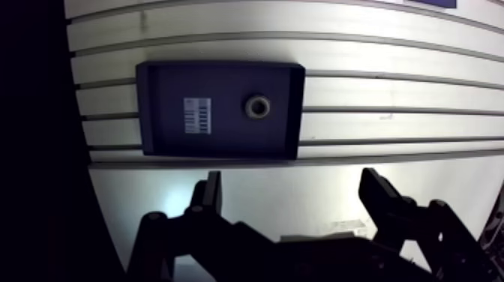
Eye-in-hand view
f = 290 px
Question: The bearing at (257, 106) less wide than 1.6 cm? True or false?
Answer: false

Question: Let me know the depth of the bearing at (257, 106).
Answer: 37.6 cm

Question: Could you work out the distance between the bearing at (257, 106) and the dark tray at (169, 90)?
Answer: 11.9 cm

